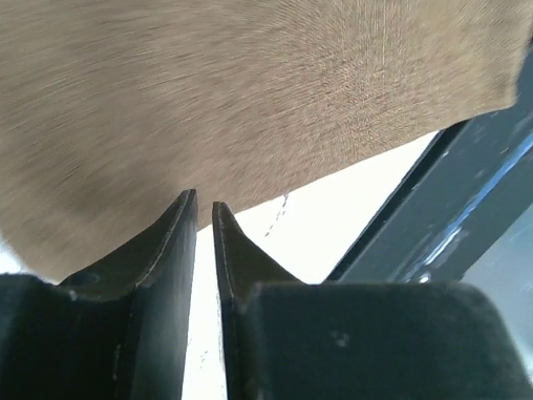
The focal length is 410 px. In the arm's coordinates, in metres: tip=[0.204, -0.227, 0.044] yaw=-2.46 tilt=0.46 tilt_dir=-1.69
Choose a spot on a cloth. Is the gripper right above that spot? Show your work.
Cloth: pixel (106, 58)
Going straight down, the gripper lands at: (178, 169)
Error right in the image ≈ -0.022 m
Error up in the image ≈ 0.050 m
Image right, in the arm's axes = (cos(yaw), sin(yaw)) = (cos(-2.46), sin(-2.46)) = (-0.777, -0.630)
Image up, in the arm's axes = (-sin(yaw), cos(yaw)) = (0.630, -0.777)
Move = error right · image right + error up · image up = -0.022 · (-0.777, -0.630) + 0.050 · (0.630, -0.777) = (0.049, -0.025) m
Goal = tip + move = (0.204, -0.227) + (0.049, -0.025) = (0.253, -0.252) m
Distance to move = √(0.049² + (-0.025)²) = 0.055 m
Lined up (within 0.02 m)? 0.055 ≥ 0.02, so no
